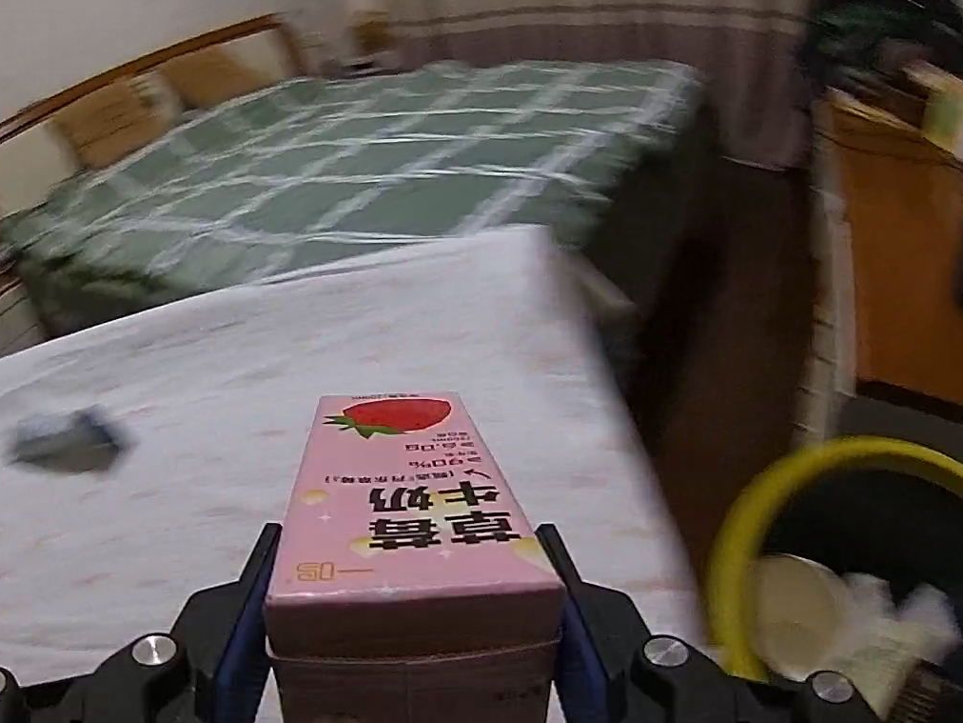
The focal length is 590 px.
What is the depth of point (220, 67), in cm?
231.0
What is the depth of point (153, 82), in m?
2.18
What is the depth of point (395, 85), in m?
2.07
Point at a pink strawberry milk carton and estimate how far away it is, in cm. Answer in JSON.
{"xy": [415, 594], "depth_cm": 8.4}
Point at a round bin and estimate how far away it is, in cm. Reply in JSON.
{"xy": [891, 509], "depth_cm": 27.7}
